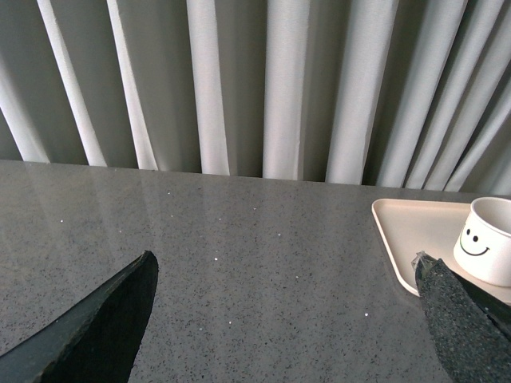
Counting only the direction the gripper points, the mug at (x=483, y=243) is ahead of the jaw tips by 23.8cm.
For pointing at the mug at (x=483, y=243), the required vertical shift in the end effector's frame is down.
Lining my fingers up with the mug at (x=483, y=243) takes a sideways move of 28.1cm right.
